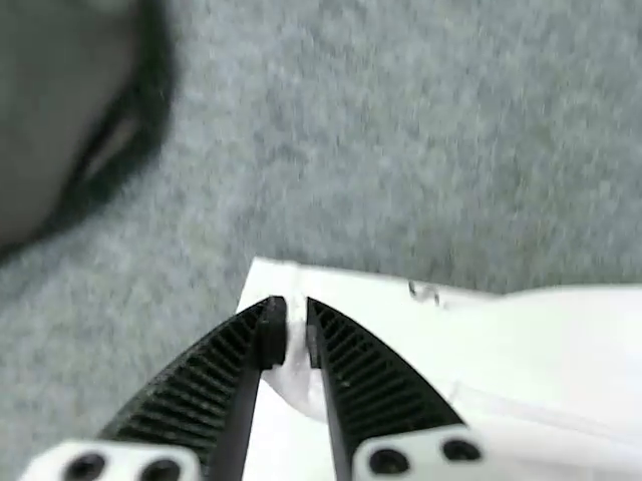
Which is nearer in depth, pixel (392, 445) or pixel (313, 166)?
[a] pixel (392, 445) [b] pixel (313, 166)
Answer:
a
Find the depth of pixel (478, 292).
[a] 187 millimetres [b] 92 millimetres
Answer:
a
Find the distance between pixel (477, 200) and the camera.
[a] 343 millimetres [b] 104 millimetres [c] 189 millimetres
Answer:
c
